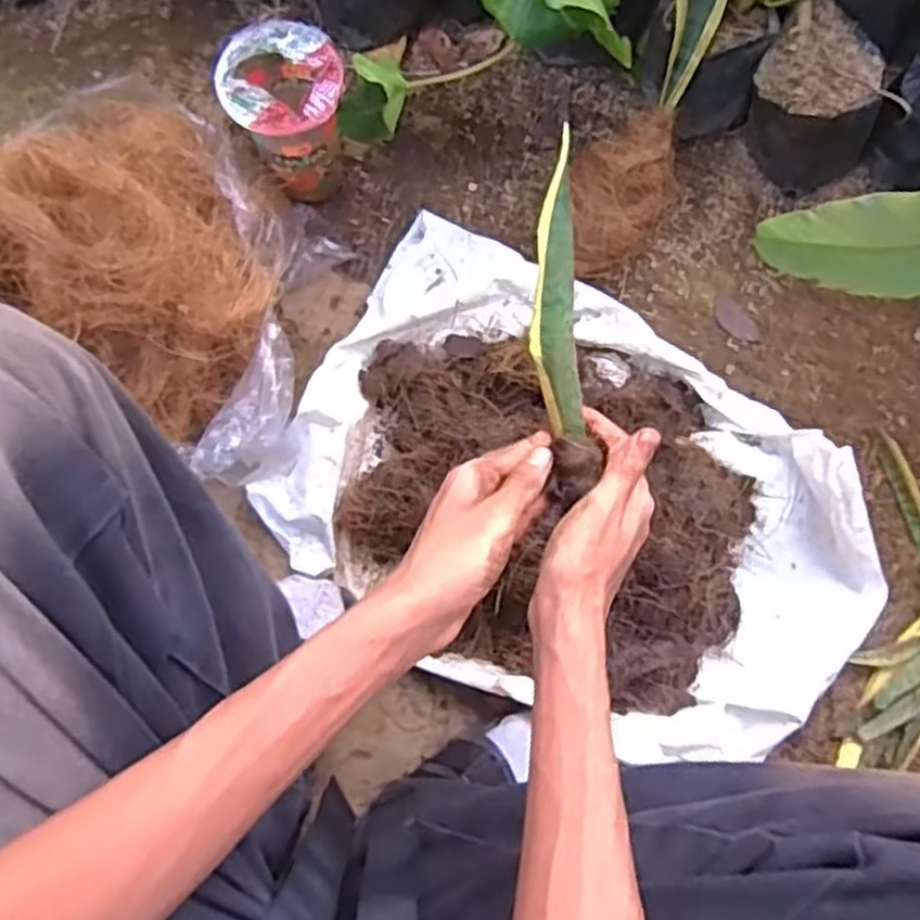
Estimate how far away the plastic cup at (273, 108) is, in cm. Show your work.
Endpoints: (290, 19), (292, 198)
True size ≈ 14.9 cm
Size in the image = √((292 − 290)² + (198 − 19)²) = 179 px
Focal length ≈ 820 px
Depth = focal length × true size ÷ size in the image = 820 × 14.9 ÷ 179 = 68.3 cm
